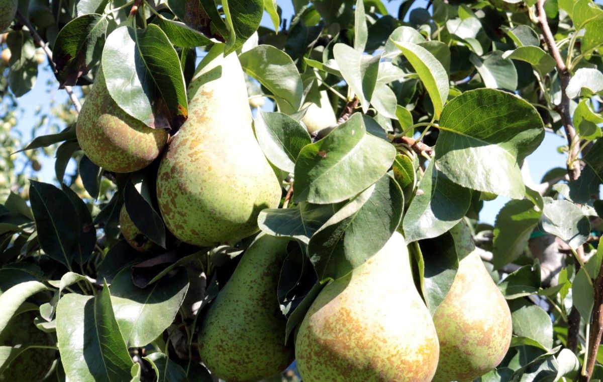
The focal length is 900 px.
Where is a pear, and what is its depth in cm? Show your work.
Pixel: (216, 160)
Endpoints: (211, 243), (222, 44)
Size in pixels = √((222 − 211)² + (243 − 44)²) = 199 px
True size ≈ 11.2 cm
Depth = focal length × true size / size in pixels = 900 × 11.2 / 199 = 50.7 cm
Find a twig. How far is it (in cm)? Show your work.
Pixel: (49, 55)
Endpoints: (19, 11), (81, 109)
Size in pixels = √((81 − 19)² + (109 − 11)²) = 116 px
True size ≈ 9.7 cm
Depth = focal length × true size / size in pixels = 900 × 9.7 / 116 = 75.3 cm
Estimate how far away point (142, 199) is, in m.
0.53
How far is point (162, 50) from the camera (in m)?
0.51
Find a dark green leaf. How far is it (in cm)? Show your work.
Pixel: (340, 164)
Endpoints: (293, 194), (382, 140)
Size in pixels = √((382 − 293)² + (194 − 140)²) = 104 px
True size ≈ 5.3 cm
Depth = focal length × true size / size in pixels = 900 × 5.3 / 104 = 45.9 cm
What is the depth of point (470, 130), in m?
0.51
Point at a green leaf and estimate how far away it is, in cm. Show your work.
Pixel: (487, 141)
Endpoints: (469, 186), (506, 92)
Size in pixels = √((506 − 469)² + (186 − 92)²) = 101 px
True size ≈ 5.6 cm
Depth = focal length × true size / size in pixels = 900 × 5.6 / 101 = 49.9 cm
